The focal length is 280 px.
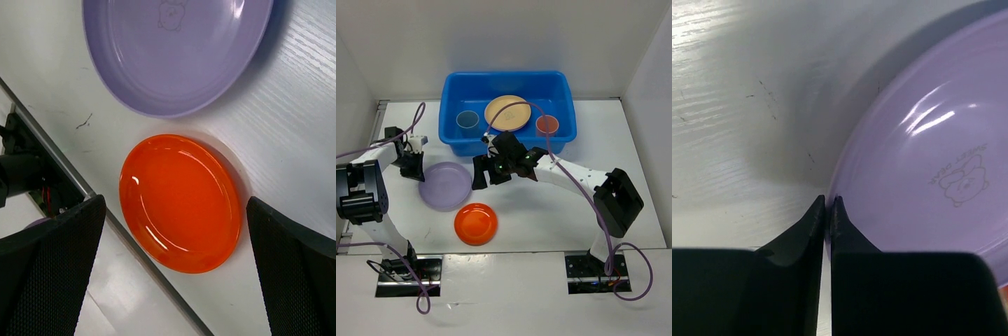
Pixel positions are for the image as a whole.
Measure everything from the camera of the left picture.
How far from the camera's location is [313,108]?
0.205m

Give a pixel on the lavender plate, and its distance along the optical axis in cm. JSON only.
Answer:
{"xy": [173, 56], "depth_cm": 26.5}

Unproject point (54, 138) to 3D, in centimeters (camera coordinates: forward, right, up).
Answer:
(41.2, -16.5, 4.4)

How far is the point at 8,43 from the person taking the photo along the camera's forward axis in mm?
429

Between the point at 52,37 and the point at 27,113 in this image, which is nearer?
the point at 52,37

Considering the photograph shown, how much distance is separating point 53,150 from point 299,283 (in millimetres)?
401

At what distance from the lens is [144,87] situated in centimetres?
29.3

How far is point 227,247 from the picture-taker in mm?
262

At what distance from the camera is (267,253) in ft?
0.356

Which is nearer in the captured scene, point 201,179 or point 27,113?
point 201,179

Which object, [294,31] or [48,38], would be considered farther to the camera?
[48,38]

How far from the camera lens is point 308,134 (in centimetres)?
21.1

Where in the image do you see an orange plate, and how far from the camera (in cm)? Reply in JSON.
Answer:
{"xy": [180, 203], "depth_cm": 29.2}

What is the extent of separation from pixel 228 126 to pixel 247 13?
0.095 metres

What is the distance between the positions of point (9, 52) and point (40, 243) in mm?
449

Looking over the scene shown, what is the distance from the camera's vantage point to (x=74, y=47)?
0.346 meters

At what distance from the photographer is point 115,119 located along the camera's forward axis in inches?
13.09

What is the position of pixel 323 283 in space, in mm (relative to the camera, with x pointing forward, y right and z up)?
(63, 37, -28)

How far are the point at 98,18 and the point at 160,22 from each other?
0.273ft
